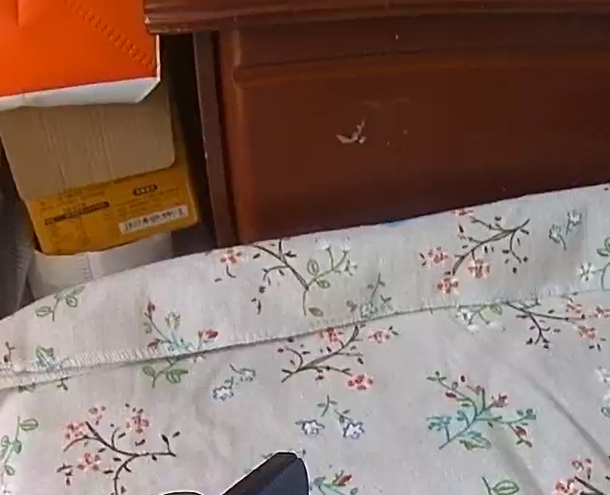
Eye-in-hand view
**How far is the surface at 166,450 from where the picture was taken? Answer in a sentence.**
The distance from the camera to the surface at 166,450 is 29.4 centimeters.

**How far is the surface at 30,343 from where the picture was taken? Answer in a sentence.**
The distance from the camera to the surface at 30,343 is 33.2 centimeters.

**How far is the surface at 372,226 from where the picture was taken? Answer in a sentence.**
The distance from the camera to the surface at 372,226 is 35.5 centimeters.

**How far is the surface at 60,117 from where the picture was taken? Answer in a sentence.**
The distance from the camera to the surface at 60,117 is 43.5 centimeters.

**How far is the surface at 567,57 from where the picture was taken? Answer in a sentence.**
The distance from the camera to the surface at 567,57 is 33.3 centimeters.

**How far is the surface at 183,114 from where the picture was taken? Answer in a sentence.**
The distance from the camera to the surface at 183,114 is 45.2 centimeters.

